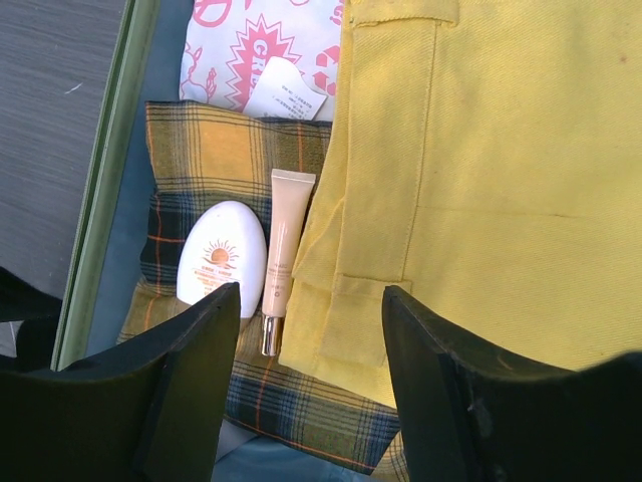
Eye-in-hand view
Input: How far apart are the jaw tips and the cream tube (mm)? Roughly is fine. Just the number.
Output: 122
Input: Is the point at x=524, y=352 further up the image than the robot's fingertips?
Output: no
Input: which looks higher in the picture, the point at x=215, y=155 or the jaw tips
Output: the point at x=215, y=155
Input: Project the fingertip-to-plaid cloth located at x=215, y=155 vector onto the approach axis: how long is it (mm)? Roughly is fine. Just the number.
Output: 122
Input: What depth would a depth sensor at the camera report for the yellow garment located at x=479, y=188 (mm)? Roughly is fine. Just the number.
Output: 221
